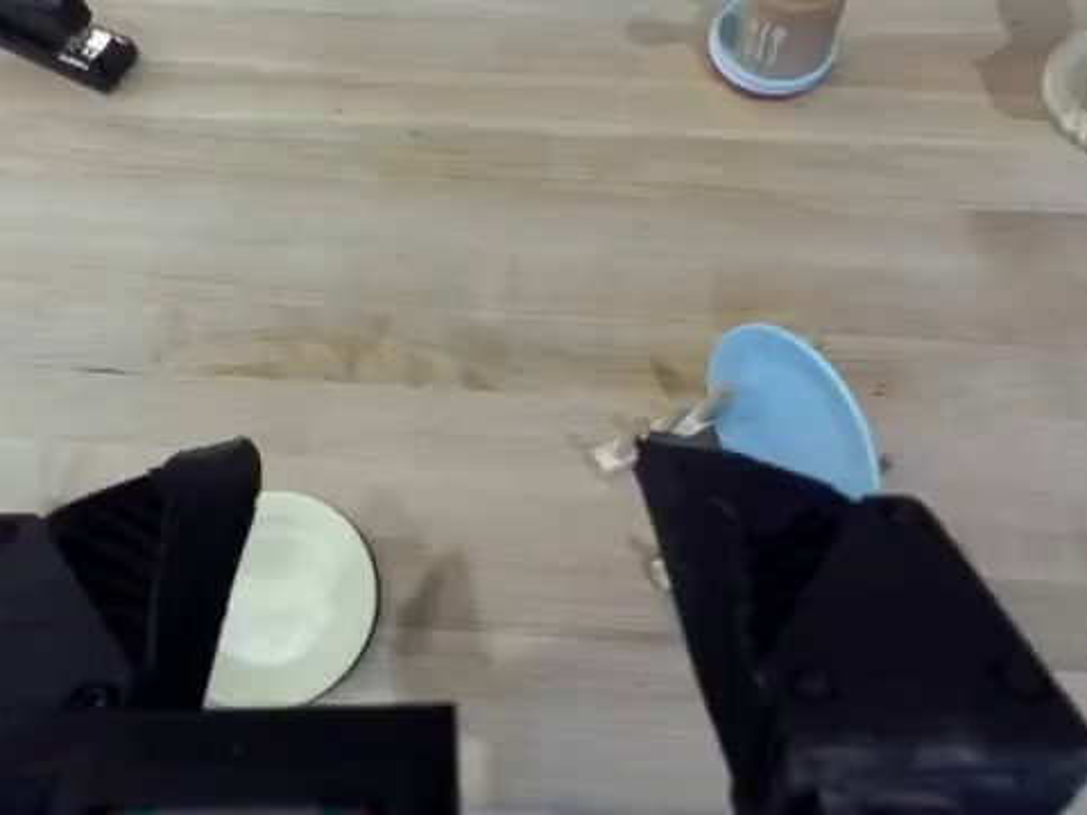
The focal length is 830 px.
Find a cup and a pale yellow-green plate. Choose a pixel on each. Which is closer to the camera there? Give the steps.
Cup: at (773, 41), depth ≈ 51.1 cm
Pale yellow-green plate: at (302, 594), depth ≈ 44.5 cm
Comparison: 44.5 < 51.1
Closer to the camera: pale yellow-green plate
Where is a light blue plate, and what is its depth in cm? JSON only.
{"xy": [796, 408], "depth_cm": 39.1}
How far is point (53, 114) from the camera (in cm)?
56.2
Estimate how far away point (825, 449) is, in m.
0.381
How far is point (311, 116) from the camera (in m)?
0.555
